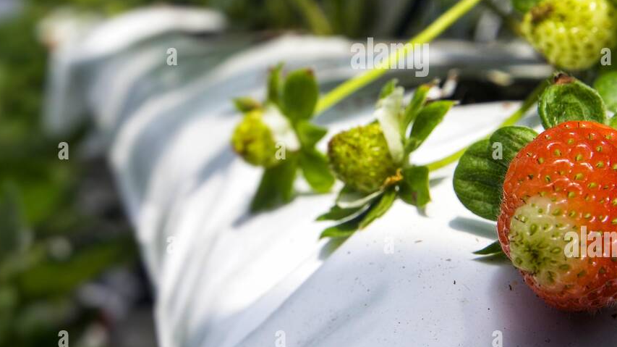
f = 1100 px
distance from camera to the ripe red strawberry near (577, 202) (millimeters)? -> 179 mm
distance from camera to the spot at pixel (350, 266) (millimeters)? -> 207 mm
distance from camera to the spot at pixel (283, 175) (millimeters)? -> 253 mm
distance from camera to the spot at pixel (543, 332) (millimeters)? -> 188 mm
